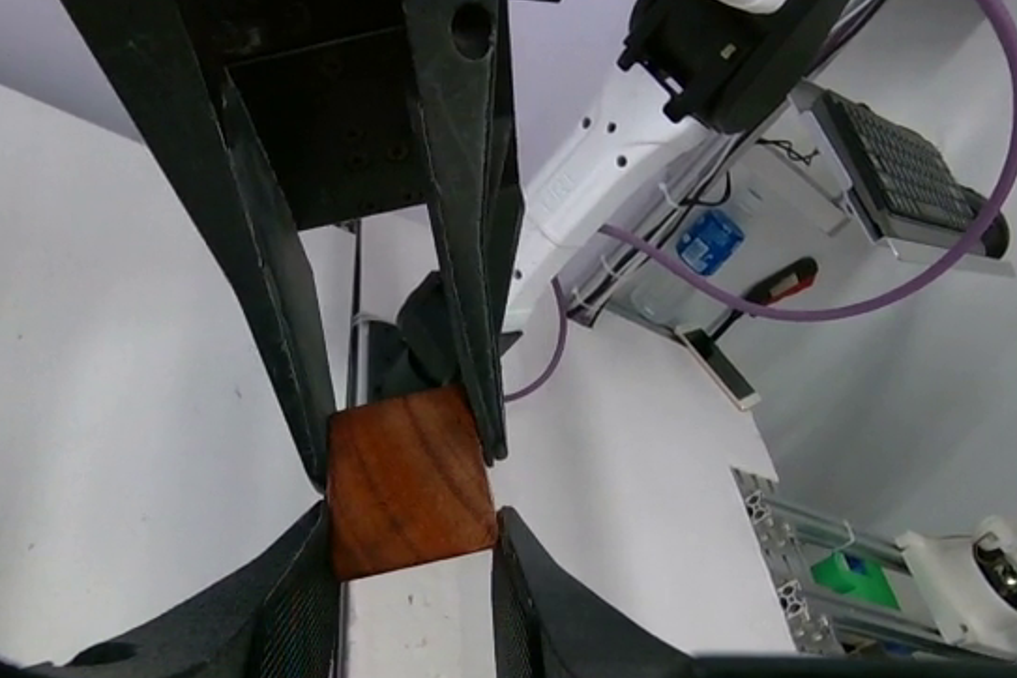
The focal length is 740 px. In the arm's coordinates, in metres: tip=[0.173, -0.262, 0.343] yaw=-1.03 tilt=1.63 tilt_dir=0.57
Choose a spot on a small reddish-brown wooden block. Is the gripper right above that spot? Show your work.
Small reddish-brown wooden block: pixel (411, 495)
Going straight down, the gripper lands at: (413, 517)
Error right in the image ≈ -0.007 m
Error up in the image ≈ -0.006 m (as if seen from straight overhead; perspective puts the point's pixel above the landing spot)
Image right, in the arm's axes = (cos(yaw), sin(yaw)) = (cos(-1.03), sin(-1.03)) = (0.515, -0.857)
Image up, in the arm's axes = (-sin(yaw), cos(yaw)) = (0.857, 0.515)
Move = error right × image right + error up × image up = -0.007 × (0.515, -0.857) + (-0.006) × (0.857, 0.515) = (-0.009, 0.003) m
New position = tip + move = (0.173, -0.262) + (-0.009, 0.003) = (0.164, -0.259) m
Length of the move = √((-0.009)² + 0.003²) = 0.009 m
Lined up (within 0.02 m)? 0.009 < 0.02, so yes
